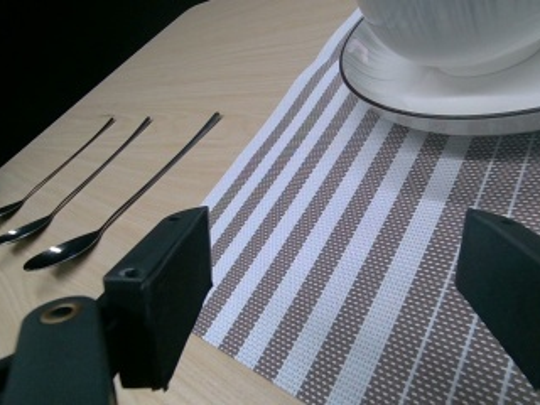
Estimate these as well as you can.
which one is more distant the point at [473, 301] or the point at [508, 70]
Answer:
The point at [508, 70].
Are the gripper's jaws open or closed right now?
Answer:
The gripper is open, with a wide gap between its jaws.
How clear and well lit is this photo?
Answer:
The tabletop is evenly lit and reasonably clear, though the image is a little grainy and the background is very dark.
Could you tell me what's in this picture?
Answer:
A robot gripper's dark jaws reach over a light wooden table with three metal spoons on the left and a white cup and saucer on a striped placemat.
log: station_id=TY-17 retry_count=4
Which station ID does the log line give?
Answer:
TY-17
